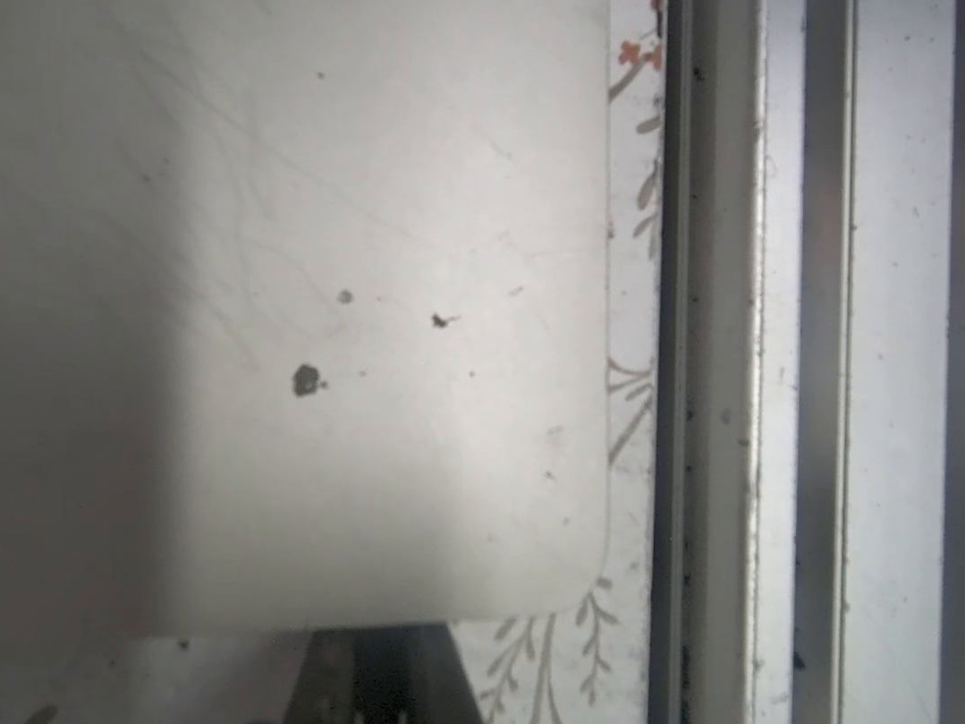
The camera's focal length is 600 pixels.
Prompt: Give the straight-line distance between the charger plug @ (379, 694) and the tool tip.
Response: 0.9 centimetres

